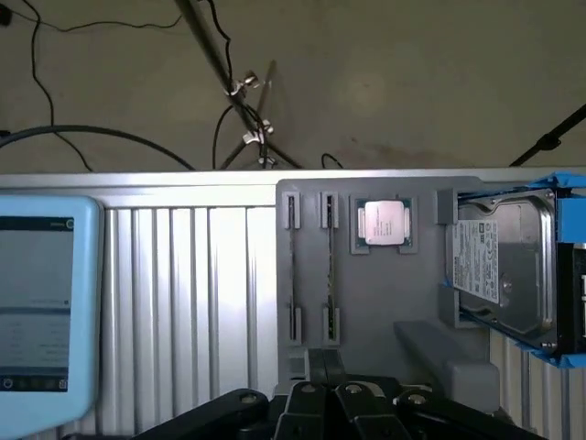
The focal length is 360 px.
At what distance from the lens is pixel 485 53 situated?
48.50 inches

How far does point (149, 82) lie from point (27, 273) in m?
1.06

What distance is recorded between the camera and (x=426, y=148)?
1228mm

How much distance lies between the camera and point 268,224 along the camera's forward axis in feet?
1.21

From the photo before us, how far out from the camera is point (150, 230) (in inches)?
14.53

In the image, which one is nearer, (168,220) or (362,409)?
(362,409)

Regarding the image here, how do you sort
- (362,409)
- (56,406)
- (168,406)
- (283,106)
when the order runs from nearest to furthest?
(362,409) → (56,406) → (168,406) → (283,106)

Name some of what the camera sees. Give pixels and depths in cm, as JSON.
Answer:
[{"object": "ram", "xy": [330, 268], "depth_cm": 35.7}, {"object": "light-blue tablet", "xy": [46, 303], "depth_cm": 33.7}, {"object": "CPU chip", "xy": [384, 223], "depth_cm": 34.6}, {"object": "grey holder tray", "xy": [384, 303], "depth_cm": 35.9}]

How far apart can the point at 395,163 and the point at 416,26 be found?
0.48 metres

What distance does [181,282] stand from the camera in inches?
14.51

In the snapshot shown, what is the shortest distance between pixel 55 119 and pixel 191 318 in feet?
3.96

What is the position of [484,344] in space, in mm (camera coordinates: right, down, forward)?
(195, 121, 362)

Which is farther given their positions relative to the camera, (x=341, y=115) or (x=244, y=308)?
(x=341, y=115)

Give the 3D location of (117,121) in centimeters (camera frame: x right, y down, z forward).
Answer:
(-59.9, -35.2, 122.7)

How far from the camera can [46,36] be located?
124.1cm

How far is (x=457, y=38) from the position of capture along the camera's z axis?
1232mm

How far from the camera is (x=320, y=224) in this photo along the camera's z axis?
1.165ft

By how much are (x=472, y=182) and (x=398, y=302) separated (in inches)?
5.54
